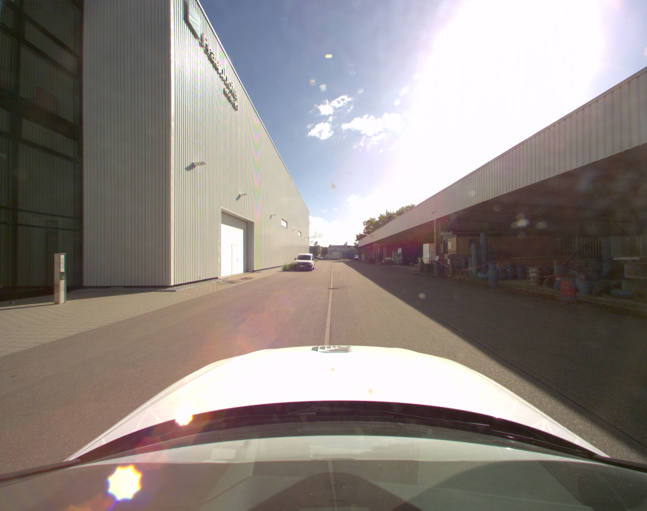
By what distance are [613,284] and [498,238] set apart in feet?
37.4

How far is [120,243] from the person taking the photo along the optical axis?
34.2ft

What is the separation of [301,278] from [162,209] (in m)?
8.87

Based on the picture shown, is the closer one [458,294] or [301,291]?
[458,294]

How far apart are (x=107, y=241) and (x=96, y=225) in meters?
0.85

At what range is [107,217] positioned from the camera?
10.5 m

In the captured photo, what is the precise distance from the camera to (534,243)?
18.1m

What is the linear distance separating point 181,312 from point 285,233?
29104 mm

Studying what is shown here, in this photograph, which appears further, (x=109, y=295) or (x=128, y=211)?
(x=128, y=211)

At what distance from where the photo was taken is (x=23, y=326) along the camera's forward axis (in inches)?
195

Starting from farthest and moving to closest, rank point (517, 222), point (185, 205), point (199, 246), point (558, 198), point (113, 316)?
point (517, 222)
point (558, 198)
point (199, 246)
point (185, 205)
point (113, 316)

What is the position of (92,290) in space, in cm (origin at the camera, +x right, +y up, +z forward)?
(-981, -149, 1010)

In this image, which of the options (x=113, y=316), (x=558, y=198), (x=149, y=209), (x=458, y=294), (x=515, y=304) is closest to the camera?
(x=113, y=316)

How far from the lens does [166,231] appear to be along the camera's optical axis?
10.4 m

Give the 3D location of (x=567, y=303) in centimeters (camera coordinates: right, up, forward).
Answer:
(658, -135, 665)

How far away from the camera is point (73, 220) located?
1043 centimetres

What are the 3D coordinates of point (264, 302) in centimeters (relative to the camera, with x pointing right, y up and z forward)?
(-211, -158, 802)

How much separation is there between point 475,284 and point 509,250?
10.1m

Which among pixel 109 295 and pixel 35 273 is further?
pixel 35 273

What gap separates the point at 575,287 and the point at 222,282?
1513 centimetres

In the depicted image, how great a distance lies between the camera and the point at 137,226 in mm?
10384

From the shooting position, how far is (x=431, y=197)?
17.9 meters

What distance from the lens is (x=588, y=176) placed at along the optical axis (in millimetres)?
12110
